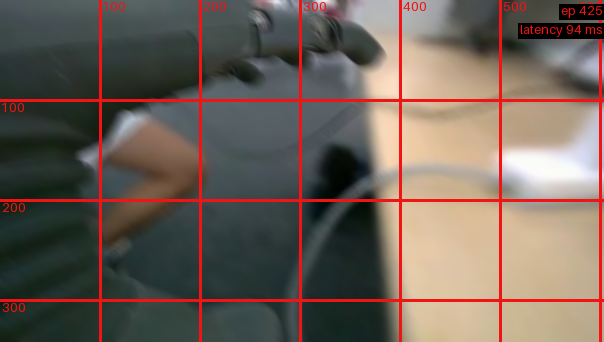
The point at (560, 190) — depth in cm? 27.1
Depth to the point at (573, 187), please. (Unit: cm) 27.2
